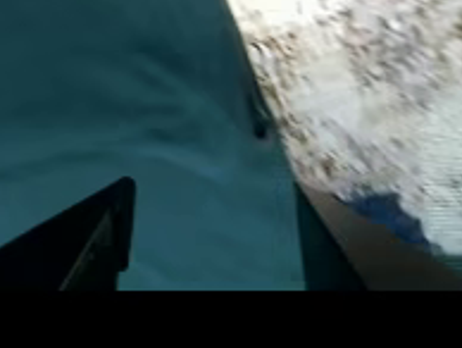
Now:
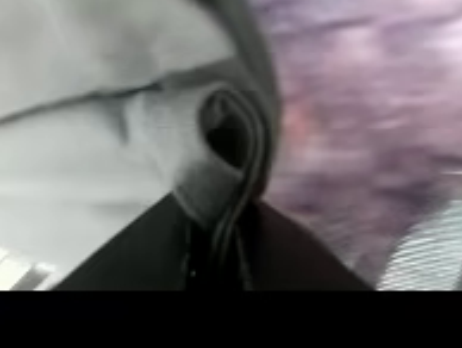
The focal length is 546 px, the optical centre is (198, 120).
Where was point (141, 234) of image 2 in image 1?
on the gripper
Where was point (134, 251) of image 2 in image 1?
on the gripper
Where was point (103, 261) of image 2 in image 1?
on the gripper
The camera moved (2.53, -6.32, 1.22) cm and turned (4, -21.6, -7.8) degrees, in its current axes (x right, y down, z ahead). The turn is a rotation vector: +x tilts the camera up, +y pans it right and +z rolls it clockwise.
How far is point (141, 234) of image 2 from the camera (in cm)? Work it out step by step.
Same point in image 1: it moves with the camera, so can't triangulate
Depth ≈ 11.8 cm
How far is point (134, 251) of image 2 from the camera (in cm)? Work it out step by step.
Same point in image 1: it moves with the camera, so can't triangulate
Depth ≈ 11.2 cm
